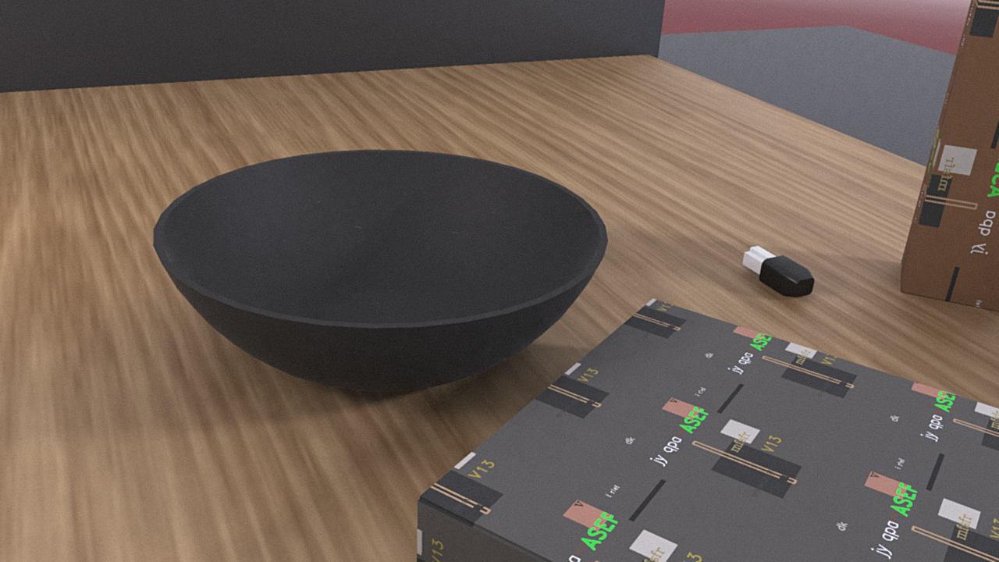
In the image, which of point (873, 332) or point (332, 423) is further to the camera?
point (873, 332)

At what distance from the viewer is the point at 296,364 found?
31.5cm

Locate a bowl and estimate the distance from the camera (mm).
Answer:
(380, 263), 435 mm

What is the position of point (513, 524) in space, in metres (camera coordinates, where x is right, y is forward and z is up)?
(0.004, 0.255, -0.067)

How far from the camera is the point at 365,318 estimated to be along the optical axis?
0.399 m

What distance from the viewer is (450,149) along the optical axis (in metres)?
0.622

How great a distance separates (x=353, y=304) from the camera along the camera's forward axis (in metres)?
0.410

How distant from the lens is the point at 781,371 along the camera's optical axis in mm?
335

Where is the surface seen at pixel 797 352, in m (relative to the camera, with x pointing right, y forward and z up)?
(0.112, 0.348, -0.027)

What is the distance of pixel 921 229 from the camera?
442mm

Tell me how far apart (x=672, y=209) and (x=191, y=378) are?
11.78 inches

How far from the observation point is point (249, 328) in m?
0.304

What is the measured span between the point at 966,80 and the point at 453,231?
23.9 cm

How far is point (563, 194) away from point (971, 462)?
19.2 cm

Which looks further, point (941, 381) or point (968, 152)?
point (968, 152)

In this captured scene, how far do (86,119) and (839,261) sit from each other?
19.66 inches

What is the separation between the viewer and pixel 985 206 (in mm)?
427

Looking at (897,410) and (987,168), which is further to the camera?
(987,168)
